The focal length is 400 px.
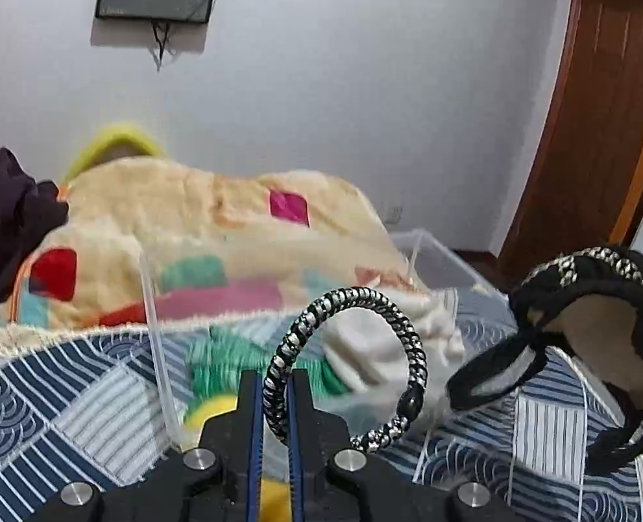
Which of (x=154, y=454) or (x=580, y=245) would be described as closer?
(x=154, y=454)

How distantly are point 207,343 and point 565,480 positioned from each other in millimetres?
302

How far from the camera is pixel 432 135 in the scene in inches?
73.93

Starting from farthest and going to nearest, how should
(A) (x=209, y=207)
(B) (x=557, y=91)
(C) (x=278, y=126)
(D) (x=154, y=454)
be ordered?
(B) (x=557, y=91)
(C) (x=278, y=126)
(A) (x=209, y=207)
(D) (x=154, y=454)

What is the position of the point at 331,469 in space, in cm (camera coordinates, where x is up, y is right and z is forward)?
(-4.3, 0.3, 7.5)

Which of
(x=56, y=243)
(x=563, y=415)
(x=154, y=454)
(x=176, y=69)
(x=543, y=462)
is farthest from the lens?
(x=176, y=69)

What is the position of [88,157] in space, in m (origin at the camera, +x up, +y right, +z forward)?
(0.403, -0.858, 1.273)

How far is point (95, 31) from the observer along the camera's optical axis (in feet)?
3.512

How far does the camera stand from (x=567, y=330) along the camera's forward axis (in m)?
0.157

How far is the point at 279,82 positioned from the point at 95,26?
0.744 m

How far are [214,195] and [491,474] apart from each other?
0.667m

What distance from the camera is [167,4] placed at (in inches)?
42.40

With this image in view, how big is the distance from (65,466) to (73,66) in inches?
56.31

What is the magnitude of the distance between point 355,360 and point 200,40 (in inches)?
55.39

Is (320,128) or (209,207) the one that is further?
(320,128)

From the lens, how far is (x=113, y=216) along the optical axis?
63.5cm

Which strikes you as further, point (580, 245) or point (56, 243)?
point (580, 245)

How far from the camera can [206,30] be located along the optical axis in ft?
4.086

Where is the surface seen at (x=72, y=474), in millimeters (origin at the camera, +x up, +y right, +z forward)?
(-129, -147, 180)

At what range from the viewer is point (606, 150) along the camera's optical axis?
1.674 meters

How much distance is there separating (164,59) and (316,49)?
0.594 meters

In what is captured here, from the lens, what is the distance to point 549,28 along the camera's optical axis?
5.966 ft

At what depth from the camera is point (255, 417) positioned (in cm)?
9.6
